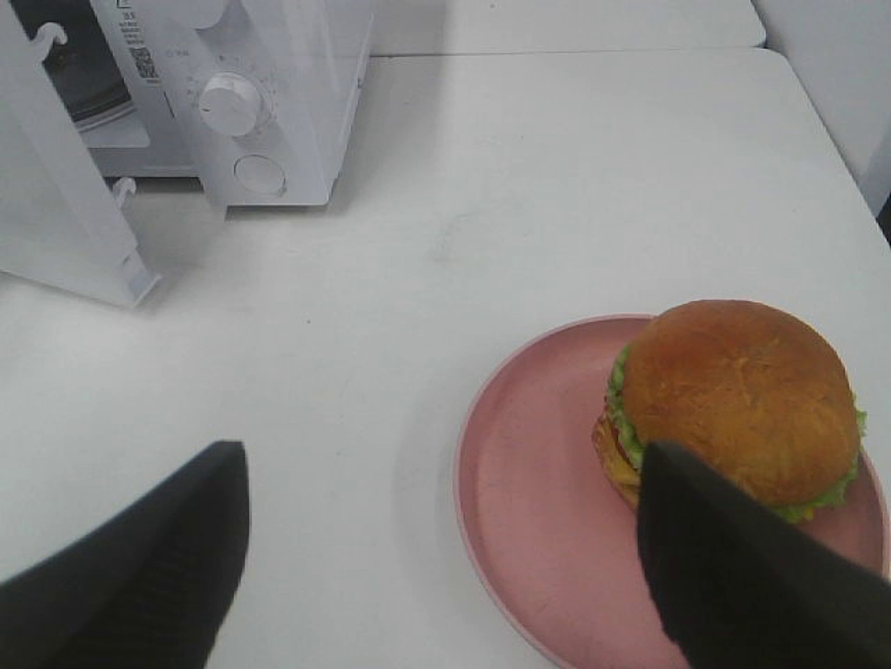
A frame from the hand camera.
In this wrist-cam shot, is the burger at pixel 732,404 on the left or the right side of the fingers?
right
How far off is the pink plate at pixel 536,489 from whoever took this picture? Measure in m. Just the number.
0.375
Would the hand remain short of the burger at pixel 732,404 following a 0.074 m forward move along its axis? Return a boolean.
True
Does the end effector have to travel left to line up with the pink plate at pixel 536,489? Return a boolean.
False
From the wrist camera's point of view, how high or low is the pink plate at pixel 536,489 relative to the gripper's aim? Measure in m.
down: 0.153
